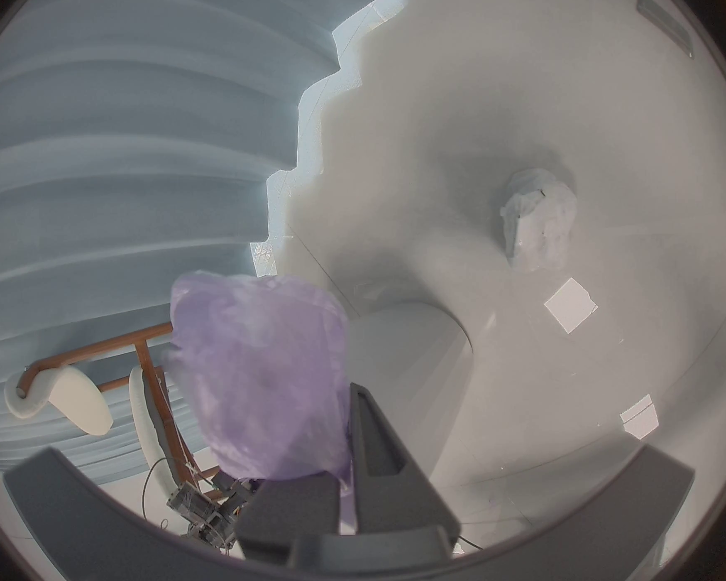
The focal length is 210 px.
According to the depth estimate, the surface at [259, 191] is 18 inches from the camera.
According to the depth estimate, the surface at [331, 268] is 17 inches from the camera.
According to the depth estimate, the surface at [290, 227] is 19 inches from the camera.
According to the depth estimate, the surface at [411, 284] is 13 inches from the camera.
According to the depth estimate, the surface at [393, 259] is 13 inches from the camera.
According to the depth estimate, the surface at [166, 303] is 16 inches from the camera.
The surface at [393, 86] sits 10 inches from the camera.
